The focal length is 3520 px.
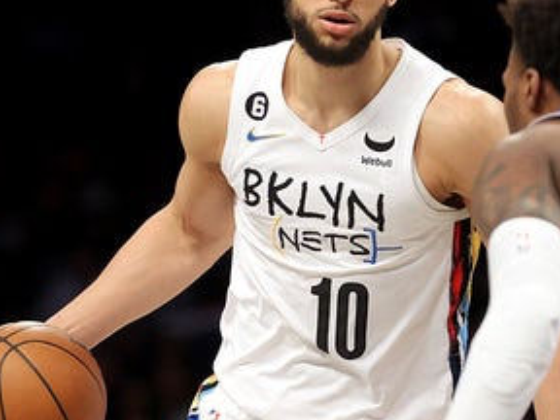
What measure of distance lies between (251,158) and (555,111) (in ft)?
7.61

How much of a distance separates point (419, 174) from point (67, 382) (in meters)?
1.04

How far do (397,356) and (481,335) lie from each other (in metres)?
2.53

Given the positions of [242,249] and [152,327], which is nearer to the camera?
[242,249]

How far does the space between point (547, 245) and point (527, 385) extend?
0.80 feet

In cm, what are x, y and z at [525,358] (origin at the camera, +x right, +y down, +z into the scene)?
(41, 25, 593)

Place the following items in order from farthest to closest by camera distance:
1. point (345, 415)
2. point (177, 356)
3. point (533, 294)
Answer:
point (177, 356)
point (345, 415)
point (533, 294)

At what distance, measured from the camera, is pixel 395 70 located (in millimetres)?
8790

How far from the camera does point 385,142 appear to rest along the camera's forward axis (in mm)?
8558

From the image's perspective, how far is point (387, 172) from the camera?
27.9 feet

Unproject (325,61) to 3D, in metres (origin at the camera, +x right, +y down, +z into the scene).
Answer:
(0.11, -0.36, 8.59)

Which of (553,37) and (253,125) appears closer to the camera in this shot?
(553,37)

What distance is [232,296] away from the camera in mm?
9004

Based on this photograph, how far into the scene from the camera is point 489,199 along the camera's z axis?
6.26 metres

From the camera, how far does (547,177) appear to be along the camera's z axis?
619 cm

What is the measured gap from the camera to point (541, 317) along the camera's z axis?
593 centimetres

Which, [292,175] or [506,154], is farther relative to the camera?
[292,175]

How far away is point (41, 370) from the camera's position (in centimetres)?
872

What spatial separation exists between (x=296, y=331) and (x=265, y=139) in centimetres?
52

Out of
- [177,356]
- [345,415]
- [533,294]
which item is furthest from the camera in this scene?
[177,356]

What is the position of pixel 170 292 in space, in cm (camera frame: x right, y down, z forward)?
(-29, 22, 943)

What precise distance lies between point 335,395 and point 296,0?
3.20 ft

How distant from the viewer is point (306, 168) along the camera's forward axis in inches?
340
